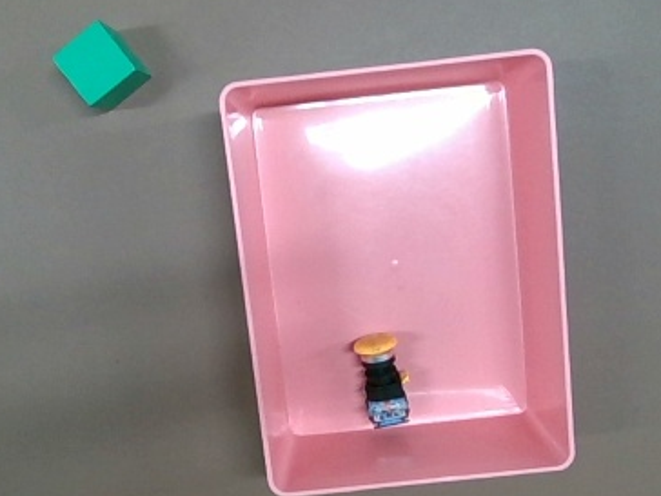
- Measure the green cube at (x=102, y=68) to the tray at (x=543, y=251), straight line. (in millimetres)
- The distance is about 381 millimetres.
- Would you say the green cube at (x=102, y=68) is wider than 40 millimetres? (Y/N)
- Y
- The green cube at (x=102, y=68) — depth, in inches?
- Estimated at 22 inches.
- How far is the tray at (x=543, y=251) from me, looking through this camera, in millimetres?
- It's 559 millimetres away.
